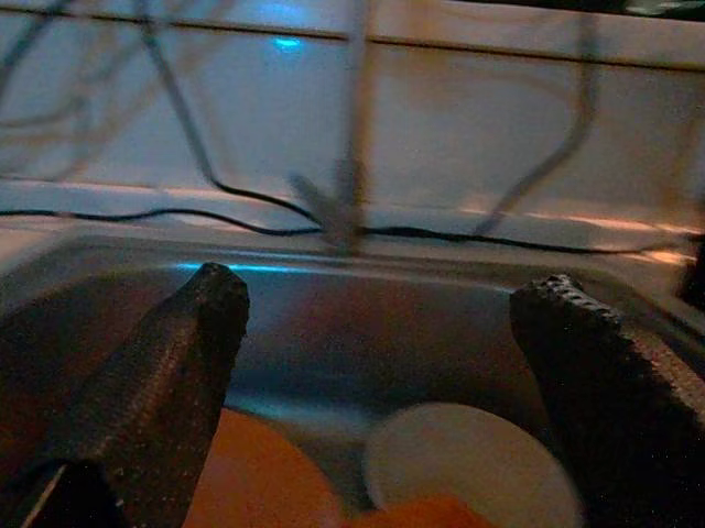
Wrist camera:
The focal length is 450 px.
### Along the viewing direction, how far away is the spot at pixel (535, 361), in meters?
0.091m

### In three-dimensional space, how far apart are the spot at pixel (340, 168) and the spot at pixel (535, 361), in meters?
0.344m

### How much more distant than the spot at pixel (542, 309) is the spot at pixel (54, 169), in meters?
0.370m

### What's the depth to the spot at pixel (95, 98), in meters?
0.423m

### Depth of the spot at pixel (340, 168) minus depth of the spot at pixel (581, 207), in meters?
-0.064m

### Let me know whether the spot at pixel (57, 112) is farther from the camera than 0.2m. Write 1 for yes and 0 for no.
1

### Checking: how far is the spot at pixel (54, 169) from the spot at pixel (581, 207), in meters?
0.566m

